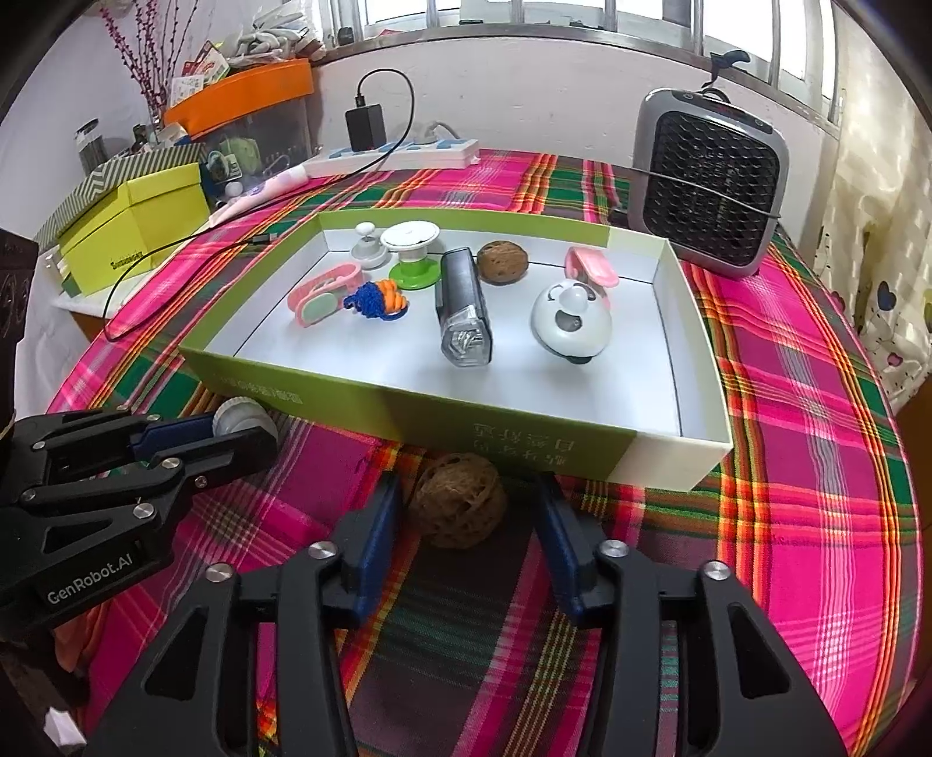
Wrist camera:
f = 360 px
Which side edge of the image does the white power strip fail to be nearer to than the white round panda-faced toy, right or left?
right
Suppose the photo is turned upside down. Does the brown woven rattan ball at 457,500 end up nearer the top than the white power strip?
yes
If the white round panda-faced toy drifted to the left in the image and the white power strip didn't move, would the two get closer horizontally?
yes
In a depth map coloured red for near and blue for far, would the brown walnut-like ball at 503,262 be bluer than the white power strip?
no
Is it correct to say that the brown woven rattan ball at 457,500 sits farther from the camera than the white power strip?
no
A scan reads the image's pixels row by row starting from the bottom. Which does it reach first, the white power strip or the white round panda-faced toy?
the white round panda-faced toy
